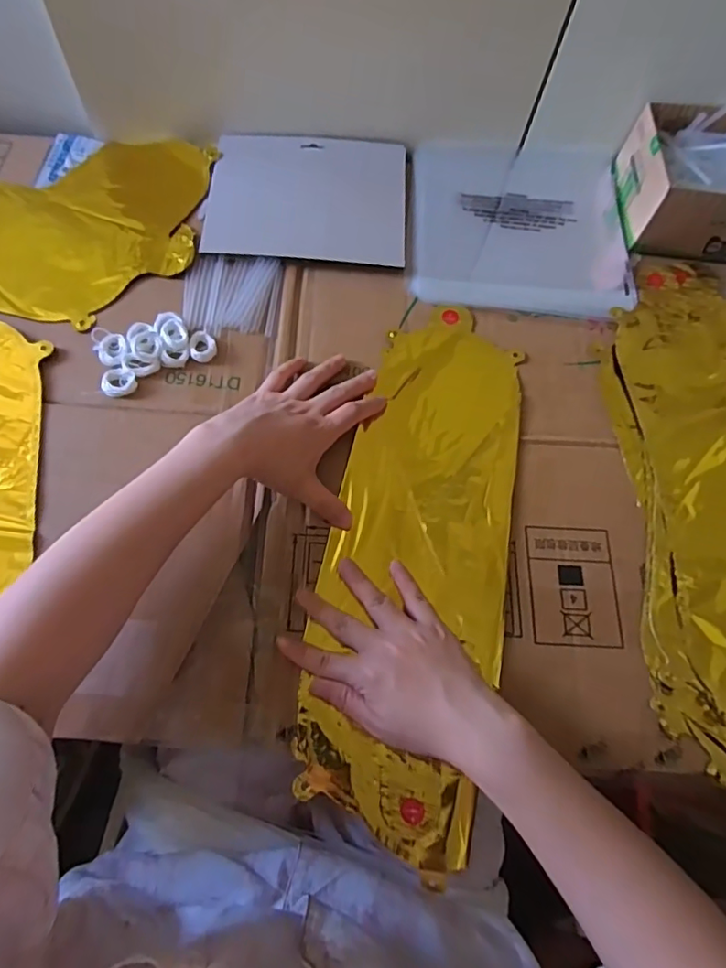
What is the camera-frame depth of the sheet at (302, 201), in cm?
54.2
